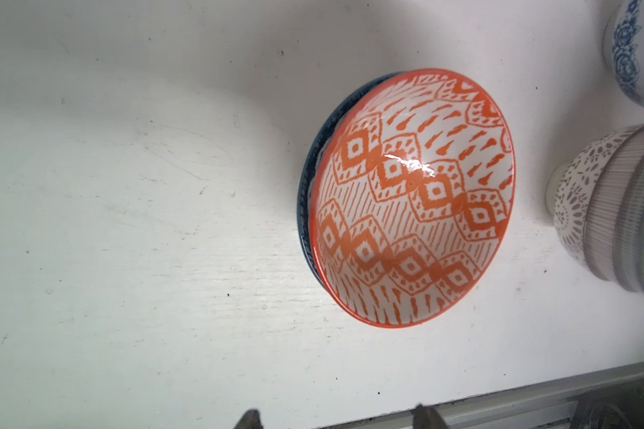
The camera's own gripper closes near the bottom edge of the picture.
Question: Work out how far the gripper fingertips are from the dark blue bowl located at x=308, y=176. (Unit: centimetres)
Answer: Around 9 centimetres

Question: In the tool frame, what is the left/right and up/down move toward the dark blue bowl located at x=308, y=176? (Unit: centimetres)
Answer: Left by 2 centimetres, then up by 4 centimetres

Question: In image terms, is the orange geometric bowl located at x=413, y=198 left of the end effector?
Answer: No

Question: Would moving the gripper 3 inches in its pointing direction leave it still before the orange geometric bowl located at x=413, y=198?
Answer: Yes

